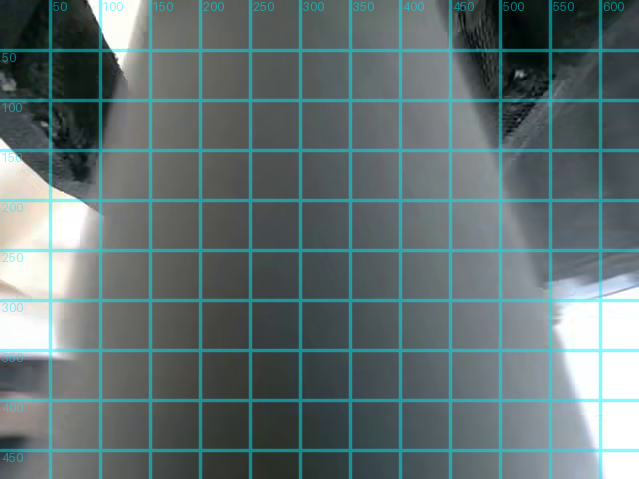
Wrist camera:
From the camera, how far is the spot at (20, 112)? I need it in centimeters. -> 5.7 cm
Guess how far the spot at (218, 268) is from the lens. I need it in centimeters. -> 4.3 cm
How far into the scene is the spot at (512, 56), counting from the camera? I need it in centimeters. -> 6.0 cm
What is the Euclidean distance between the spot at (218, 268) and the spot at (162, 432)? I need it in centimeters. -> 1.7 cm
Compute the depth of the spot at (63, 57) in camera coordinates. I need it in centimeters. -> 6.2 cm
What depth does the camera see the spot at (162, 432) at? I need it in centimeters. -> 3.9 cm
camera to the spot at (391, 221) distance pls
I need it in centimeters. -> 4.7 cm
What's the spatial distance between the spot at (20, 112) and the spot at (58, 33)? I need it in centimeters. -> 1.4 cm
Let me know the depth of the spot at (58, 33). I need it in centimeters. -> 6.1 cm
